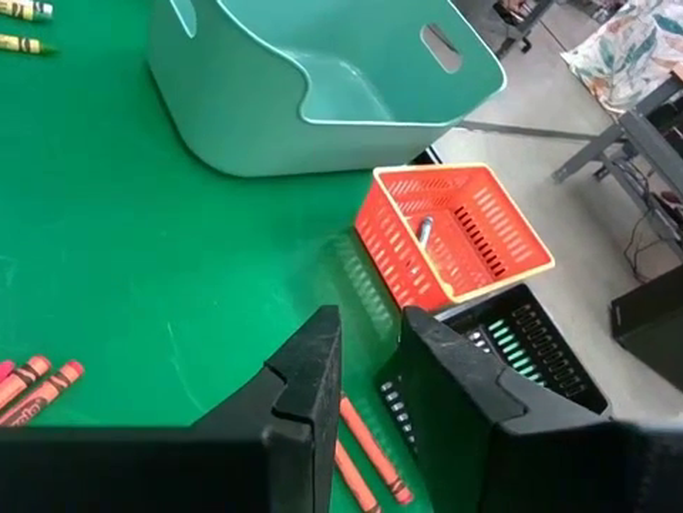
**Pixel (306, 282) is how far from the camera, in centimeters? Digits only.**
32.4

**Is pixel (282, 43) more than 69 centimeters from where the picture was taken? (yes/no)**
No

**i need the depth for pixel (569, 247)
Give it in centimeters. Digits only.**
244.9

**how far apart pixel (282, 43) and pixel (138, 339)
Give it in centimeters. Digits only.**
33.0

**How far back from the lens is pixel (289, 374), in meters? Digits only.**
0.072

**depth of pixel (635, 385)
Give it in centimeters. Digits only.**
206.8

